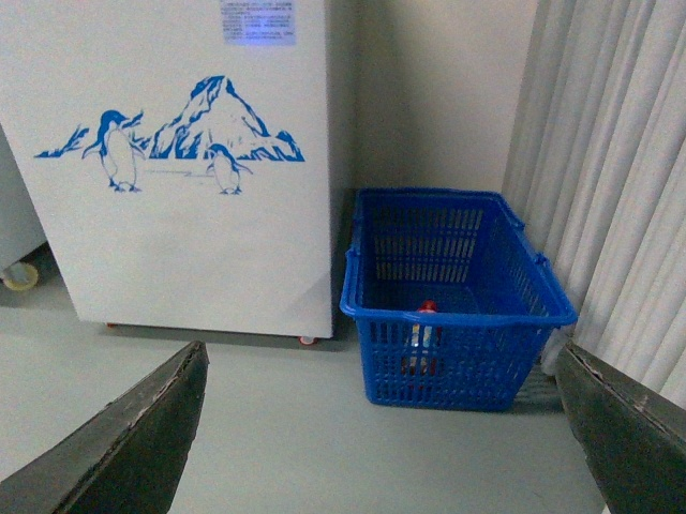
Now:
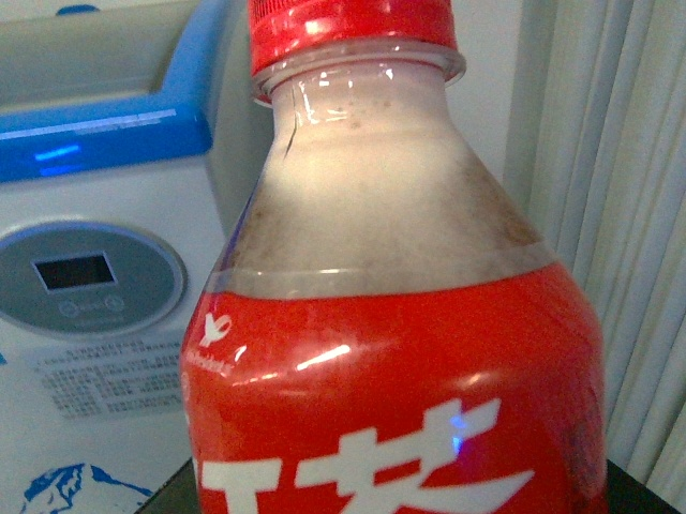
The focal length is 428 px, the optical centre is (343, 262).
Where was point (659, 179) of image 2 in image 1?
out of view
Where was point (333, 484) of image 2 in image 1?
out of view
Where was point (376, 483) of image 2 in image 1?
out of view
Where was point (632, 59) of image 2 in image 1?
out of view
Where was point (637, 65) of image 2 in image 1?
out of view
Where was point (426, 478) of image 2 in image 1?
out of view
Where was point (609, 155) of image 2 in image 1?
out of view
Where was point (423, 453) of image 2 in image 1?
out of view
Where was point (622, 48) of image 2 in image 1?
out of view
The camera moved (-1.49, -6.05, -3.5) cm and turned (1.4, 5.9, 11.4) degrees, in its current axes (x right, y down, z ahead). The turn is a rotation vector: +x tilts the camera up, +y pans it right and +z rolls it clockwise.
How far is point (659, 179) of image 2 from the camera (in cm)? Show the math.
Match in image 1: out of view, so can't triangulate
Depth ≈ 42.6 cm
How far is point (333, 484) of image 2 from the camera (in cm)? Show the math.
Match in image 1: out of view, so can't triangulate
Depth ≈ 6.1 cm
